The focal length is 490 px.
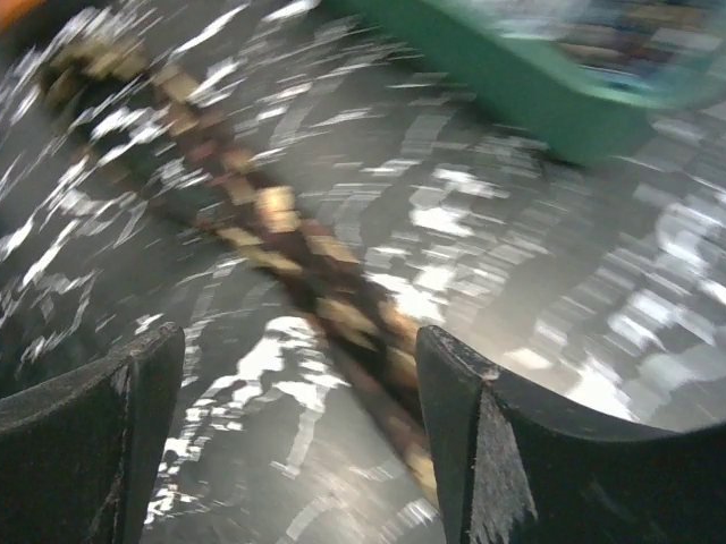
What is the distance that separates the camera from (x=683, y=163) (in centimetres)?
27.9

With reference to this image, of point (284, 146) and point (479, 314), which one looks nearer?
point (479, 314)

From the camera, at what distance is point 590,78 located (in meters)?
0.213

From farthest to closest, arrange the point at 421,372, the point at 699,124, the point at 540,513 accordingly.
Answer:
the point at 699,124
the point at 421,372
the point at 540,513

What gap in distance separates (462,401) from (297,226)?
0.729ft

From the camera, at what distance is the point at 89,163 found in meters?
0.350

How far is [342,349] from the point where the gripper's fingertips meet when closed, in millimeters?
140

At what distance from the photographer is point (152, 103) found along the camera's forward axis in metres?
0.353

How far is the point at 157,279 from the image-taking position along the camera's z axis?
0.317 metres

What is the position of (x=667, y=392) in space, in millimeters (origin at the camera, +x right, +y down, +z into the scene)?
(150, 60, 253)

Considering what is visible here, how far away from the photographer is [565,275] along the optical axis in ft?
0.901

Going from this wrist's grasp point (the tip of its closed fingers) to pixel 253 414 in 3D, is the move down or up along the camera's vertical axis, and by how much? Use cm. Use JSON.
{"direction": "down", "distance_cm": 6.5}

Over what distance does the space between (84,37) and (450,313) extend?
36.3cm

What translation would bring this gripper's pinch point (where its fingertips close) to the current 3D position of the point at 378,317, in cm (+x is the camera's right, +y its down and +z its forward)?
(2.8, 0.7, 13.8)

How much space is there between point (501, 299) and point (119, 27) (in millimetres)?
357

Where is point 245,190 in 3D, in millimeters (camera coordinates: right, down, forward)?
(-78, -54, 321)

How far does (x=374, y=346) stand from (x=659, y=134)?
19.7cm

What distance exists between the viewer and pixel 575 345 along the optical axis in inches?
10.44

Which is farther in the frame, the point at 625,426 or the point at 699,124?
the point at 699,124

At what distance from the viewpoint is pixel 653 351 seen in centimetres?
25.8

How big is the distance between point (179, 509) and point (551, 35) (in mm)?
330

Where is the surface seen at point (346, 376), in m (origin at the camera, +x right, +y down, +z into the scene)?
(-0.010, 0.060, 0.281)

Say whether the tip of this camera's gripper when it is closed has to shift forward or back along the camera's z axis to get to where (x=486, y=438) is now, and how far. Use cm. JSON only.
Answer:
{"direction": "back", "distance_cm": 5.9}

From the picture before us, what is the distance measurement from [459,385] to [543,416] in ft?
0.087

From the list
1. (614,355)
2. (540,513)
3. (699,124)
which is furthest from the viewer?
(699,124)

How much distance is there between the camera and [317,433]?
27.6 cm

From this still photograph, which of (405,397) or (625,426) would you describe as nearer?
(625,426)
